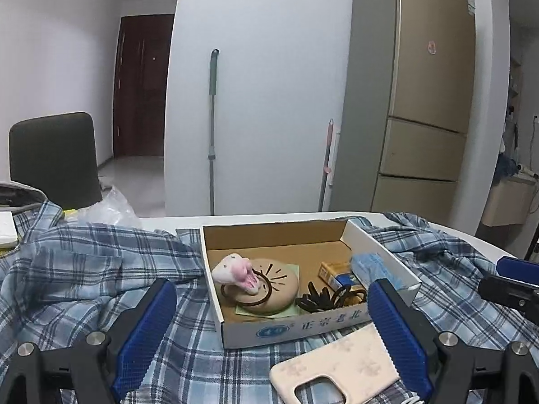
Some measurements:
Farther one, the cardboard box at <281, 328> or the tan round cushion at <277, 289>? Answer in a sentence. As for the cardboard box at <281, 328> and the tan round cushion at <277, 289>, the farther away is the tan round cushion.
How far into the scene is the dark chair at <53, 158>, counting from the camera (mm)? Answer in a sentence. The dark chair at <53, 158> appears at a camera distance of 735 mm.
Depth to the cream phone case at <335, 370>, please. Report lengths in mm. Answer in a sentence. The cream phone case at <335, 370> is at a depth of 209 mm.
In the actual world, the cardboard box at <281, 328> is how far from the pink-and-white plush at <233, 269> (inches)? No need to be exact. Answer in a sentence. Taking depth into account, the cardboard box at <281, 328> and the pink-and-white plush at <233, 269> are 3 in apart.
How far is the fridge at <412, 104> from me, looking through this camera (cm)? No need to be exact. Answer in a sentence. From the viewpoint of this photo, the fridge at <412, 104> is 101 cm away.
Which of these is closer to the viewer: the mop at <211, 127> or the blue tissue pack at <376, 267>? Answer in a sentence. Between the mop at <211, 127> and the blue tissue pack at <376, 267>, the one closer to the camera is the blue tissue pack.
